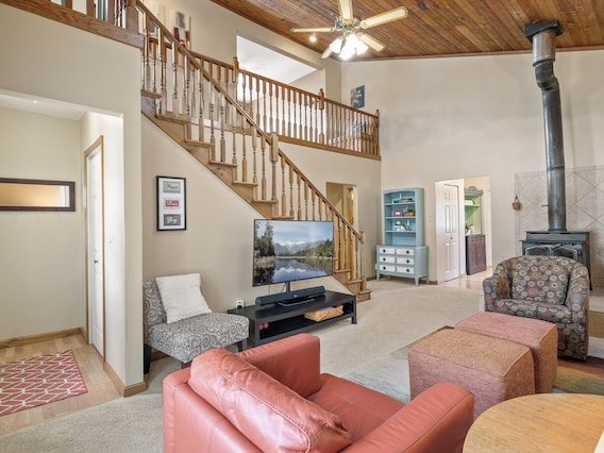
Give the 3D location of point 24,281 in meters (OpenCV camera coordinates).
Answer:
(-3.06, 0.60, 3.71)

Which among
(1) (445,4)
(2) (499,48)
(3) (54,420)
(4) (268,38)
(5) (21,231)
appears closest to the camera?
(3) (54,420)

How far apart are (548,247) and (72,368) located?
19.0 feet

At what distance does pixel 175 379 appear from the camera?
141cm

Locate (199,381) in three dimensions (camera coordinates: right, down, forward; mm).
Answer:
(-389, 587, 1278)

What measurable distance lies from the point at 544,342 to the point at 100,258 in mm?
3725

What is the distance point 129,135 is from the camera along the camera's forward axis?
8.51ft

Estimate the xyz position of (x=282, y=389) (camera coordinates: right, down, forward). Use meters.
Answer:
(-0.06, 0.53, 1.09)

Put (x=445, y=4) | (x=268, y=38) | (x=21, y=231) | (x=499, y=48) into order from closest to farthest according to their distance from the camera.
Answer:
1. (x=21, y=231)
2. (x=445, y=4)
3. (x=499, y=48)
4. (x=268, y=38)

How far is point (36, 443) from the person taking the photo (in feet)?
6.62

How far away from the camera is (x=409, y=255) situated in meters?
6.62

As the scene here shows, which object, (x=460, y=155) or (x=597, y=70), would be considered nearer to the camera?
(x=597, y=70)

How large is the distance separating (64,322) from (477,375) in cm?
430

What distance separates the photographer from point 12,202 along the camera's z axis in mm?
3655

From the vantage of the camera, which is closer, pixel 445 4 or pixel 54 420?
pixel 54 420

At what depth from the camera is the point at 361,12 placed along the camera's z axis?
509 cm

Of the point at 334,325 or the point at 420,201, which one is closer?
the point at 334,325

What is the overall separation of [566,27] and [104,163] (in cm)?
589

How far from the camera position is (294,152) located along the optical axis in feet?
19.1

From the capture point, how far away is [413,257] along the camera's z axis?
6.58m

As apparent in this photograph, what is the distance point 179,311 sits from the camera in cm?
297

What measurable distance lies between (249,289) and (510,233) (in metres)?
4.57

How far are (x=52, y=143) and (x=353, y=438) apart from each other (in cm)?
442
